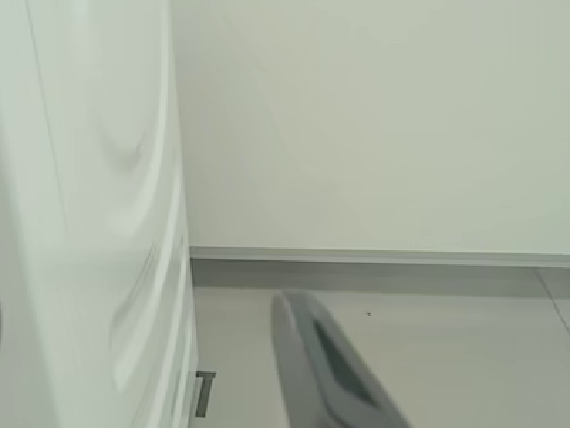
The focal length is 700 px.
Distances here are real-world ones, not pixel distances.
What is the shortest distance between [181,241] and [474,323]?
1.418 feet

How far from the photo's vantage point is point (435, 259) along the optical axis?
98.8 cm

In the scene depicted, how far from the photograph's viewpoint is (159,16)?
62.1cm

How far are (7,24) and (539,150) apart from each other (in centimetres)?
76.8

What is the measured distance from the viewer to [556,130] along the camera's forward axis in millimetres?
916

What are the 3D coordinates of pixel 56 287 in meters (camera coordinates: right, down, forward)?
(-0.106, 0.033, 0.309)

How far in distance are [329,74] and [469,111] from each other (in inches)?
6.58

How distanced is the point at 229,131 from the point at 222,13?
0.466 ft

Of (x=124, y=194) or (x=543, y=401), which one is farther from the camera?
(x=543, y=401)

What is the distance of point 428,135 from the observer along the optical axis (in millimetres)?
920

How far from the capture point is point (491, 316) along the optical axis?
98.5cm

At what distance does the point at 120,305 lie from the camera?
0.434 metres

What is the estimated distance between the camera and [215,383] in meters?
0.843

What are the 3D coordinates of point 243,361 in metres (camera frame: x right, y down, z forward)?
(-0.055, 0.185, 0.882)

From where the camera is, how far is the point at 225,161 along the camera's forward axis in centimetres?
93.6

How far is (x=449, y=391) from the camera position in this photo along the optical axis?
0.845 metres

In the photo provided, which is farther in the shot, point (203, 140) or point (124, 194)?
point (203, 140)

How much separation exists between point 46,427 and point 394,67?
26.58 inches

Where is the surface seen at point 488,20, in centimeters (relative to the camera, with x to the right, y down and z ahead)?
(20.7, -20.6, 86.7)

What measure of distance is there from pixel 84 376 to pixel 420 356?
2.033ft
